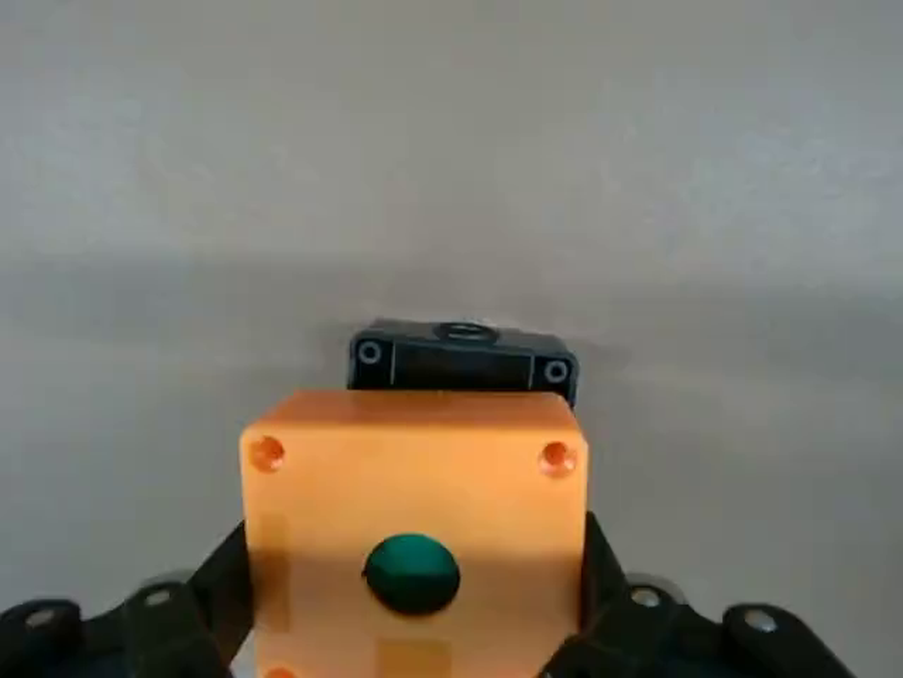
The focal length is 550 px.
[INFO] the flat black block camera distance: 6 inches
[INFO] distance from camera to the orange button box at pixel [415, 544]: 5 inches
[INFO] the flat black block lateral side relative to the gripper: right
